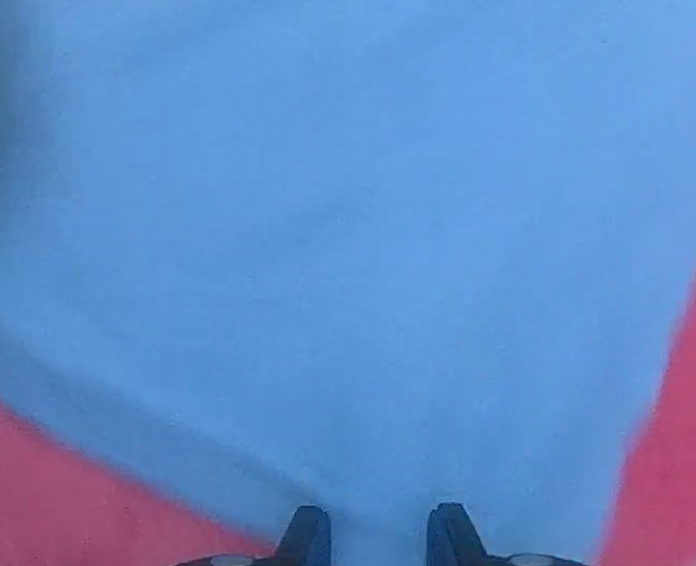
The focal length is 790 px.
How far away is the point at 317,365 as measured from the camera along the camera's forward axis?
0.147 meters

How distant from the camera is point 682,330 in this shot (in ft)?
0.487

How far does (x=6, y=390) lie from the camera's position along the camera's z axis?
148 mm

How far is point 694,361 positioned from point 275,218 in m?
0.088

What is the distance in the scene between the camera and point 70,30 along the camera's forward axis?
17.7cm

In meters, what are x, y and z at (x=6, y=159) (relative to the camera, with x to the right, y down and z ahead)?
(-0.076, -0.029, 0.165)

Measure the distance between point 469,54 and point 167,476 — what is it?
0.109 m

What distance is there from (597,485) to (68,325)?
10.7cm

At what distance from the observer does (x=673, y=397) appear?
0.143 metres

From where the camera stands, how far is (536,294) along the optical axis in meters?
0.151

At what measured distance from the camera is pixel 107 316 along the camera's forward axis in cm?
15.1

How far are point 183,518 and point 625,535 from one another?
0.082 m

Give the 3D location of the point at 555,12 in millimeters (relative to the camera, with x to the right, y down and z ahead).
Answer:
(48, -65, 174)

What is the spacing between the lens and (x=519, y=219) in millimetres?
156

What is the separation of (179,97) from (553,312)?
91 millimetres

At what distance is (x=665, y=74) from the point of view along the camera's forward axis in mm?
170

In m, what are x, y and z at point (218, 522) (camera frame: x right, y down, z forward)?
(-0.024, 0.043, 0.139)

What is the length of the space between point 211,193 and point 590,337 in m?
0.081
